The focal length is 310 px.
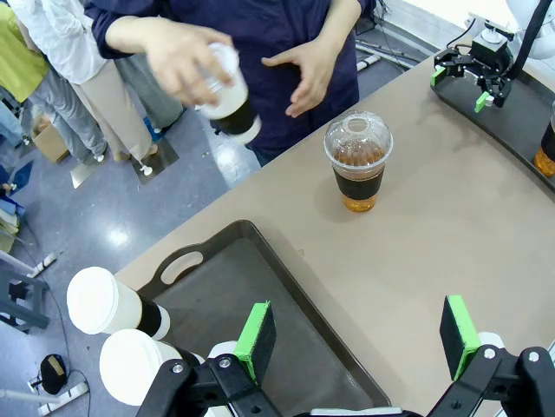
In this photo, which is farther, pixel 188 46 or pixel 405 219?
pixel 405 219

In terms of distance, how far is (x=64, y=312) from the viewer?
154.7cm

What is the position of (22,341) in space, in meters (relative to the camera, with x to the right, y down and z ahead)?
(-1.741, 0.882, 1.509)

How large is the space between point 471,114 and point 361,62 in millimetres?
1689

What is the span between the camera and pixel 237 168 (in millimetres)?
1738

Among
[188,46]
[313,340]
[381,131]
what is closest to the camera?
[188,46]

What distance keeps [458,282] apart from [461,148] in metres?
0.264

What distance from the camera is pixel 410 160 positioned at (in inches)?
21.10

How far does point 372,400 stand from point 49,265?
2190mm

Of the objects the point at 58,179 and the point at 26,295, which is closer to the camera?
the point at 26,295

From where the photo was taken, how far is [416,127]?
1.863ft

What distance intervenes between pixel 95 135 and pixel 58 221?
0.685 m

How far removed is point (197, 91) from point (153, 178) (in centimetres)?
168.6

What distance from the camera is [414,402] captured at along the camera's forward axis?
35.5 centimetres

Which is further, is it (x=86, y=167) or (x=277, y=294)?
(x=86, y=167)

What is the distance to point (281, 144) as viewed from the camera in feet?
2.555

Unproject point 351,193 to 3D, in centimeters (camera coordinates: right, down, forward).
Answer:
(11.0, -2.9, 45.5)

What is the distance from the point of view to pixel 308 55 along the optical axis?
494 millimetres

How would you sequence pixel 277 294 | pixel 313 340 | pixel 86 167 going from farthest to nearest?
pixel 86 167, pixel 277 294, pixel 313 340

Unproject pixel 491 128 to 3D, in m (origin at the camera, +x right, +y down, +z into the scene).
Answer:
(0.441, -0.174, 0.526)

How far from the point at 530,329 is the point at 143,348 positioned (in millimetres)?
546

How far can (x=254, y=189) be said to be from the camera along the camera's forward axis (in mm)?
578

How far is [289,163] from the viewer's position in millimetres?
588
